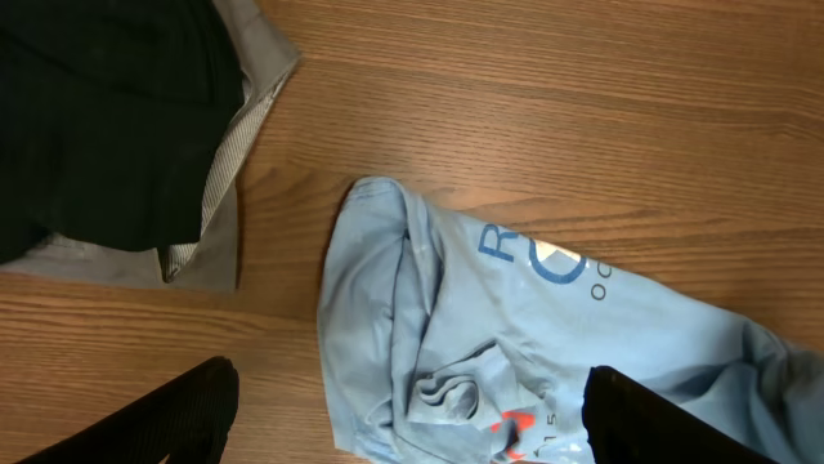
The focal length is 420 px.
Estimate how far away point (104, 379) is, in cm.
33.7
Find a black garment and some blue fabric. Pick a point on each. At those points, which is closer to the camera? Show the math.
Black garment: pixel (121, 84), depth ≈ 21.1 cm
Blue fabric: pixel (473, 317), depth ≈ 33.5 cm
Compare the depths: 21.1 < 33.5
Closer: black garment
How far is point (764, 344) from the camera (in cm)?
36.2
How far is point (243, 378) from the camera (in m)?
0.35
